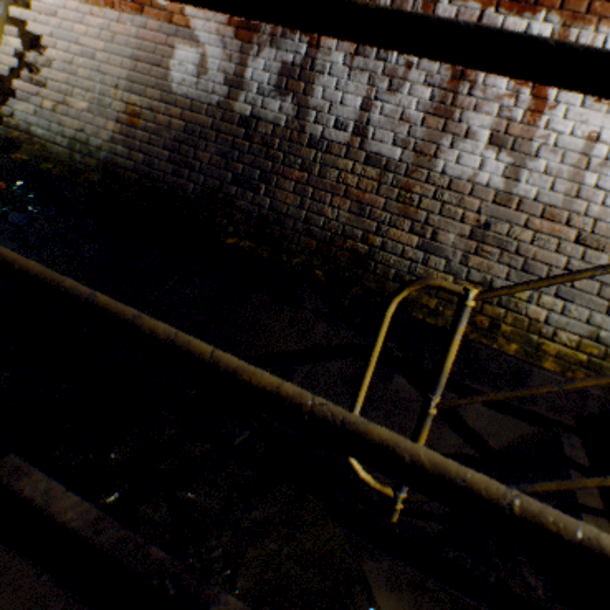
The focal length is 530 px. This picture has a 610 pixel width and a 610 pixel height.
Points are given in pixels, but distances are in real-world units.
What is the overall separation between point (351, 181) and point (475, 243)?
3.23ft

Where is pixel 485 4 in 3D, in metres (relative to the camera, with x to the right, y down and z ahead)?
(1.21, -2.01, 3.23)

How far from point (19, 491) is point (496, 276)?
10.8 ft

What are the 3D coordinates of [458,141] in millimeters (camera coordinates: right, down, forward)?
(1060, -1140, 3488)

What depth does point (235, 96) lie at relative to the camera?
4.02 metres

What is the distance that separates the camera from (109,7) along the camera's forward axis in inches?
169

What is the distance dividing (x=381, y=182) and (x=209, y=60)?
176 cm

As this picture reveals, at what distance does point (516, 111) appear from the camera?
3.32 m

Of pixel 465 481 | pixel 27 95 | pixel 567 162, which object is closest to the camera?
pixel 465 481

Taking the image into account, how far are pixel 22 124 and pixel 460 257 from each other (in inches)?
164

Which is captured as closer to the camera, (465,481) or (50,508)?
(465,481)

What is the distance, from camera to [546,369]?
3.52 meters

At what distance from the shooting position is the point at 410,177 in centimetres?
365

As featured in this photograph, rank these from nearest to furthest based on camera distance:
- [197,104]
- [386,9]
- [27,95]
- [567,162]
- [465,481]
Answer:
[386,9]
[465,481]
[567,162]
[197,104]
[27,95]

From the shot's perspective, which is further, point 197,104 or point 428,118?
point 197,104

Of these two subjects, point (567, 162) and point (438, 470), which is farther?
point (567, 162)

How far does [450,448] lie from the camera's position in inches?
124

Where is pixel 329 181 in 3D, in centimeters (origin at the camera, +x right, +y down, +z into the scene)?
(19, -95, 386)

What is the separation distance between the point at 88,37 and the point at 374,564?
4.58 metres

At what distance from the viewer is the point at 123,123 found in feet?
14.5

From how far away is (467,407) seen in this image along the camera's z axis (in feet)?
11.2

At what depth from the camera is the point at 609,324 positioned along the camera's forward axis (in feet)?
11.1

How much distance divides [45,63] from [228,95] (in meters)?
1.96
